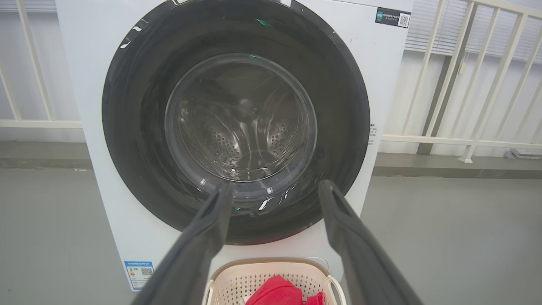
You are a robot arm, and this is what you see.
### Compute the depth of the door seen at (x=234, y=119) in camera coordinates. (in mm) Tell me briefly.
502 mm.

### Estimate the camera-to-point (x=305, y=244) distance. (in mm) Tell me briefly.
Approximately 581 mm.

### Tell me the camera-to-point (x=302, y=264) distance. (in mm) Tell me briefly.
Estimated at 578 mm.

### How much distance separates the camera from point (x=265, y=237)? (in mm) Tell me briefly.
511 mm or so.

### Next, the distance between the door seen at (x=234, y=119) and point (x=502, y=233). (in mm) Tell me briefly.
Looks like 1338 mm.

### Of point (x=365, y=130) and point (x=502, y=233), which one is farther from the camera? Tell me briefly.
Point (x=502, y=233) is further away.

